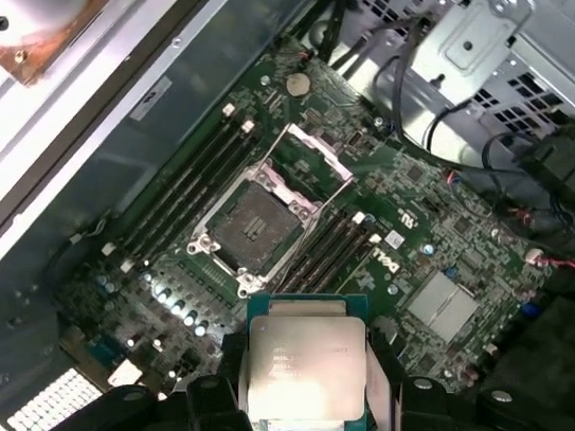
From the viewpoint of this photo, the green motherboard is 0.35 meters away.
